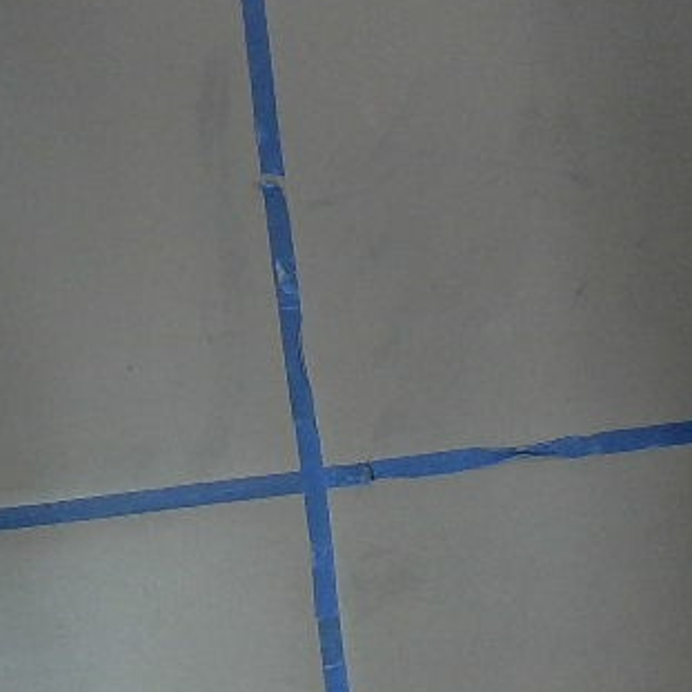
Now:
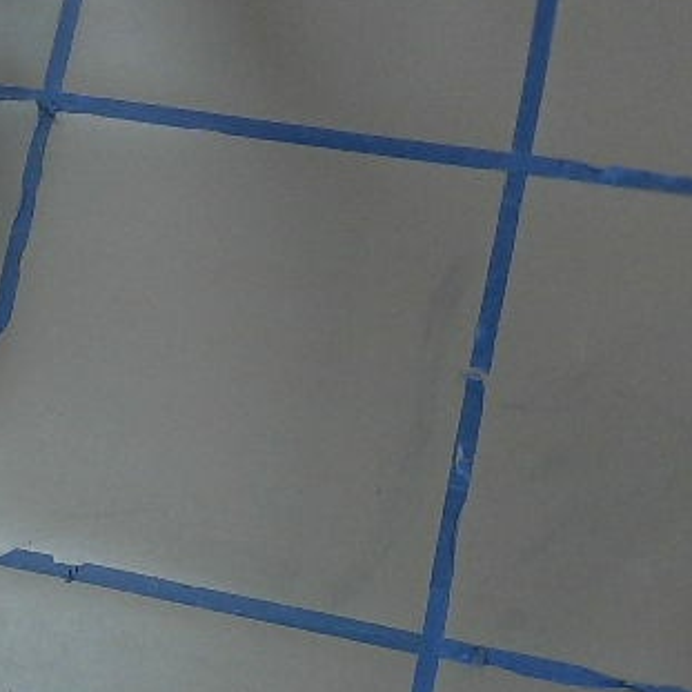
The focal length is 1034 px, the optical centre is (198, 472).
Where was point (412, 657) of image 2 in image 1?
[298, 498]
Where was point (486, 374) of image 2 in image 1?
[281, 177]
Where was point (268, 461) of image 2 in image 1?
[85, 346]
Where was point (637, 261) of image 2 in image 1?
[400, 1]
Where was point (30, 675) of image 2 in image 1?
out of view
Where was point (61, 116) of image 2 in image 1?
out of view
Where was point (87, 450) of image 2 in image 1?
out of view
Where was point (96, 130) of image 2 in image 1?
out of view
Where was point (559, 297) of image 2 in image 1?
[331, 67]
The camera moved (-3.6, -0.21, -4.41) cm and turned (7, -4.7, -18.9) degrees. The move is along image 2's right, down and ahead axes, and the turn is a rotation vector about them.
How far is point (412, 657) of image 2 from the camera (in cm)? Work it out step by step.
In image 1: (298, 498)
Lens distortion: small
With the camera's turn undone = (298, 498) rotated by (-7, 4.7, 18.9) degrees = (350, 670)
Shift in x = 350 - 412 = -62 px
Pixels from centre = 350 - 198 = 152 px
Depth = (focal length · move right - pixels from centre · move ahead) / shift = (1034 · (-3.6) - 152 · (-4.41)) / (-62) = (-3722.4 - (-670.32)) / (-62) = -3052.08 / (-62) = 49.2 cm
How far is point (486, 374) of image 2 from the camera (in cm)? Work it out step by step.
In image 1: (281, 177)
Lens distortion: small
With the camera's turn undone = (281, 177) rotated by (-7, 4.7, 18.9) degrees = (433, 360)
Shift in x = 433 - 486 = -53 px
Pixels from centre = 433 - 198 = 235 px
Depth = (focal length · move right - pixels from centre · move ahead) / shift = (1034 · (-3.6) - 235 · (-4.41)) / (-53) = (-3722.4 - (-1036.35)) / (-53) = -2686.05 / (-53) = 50.7 cm
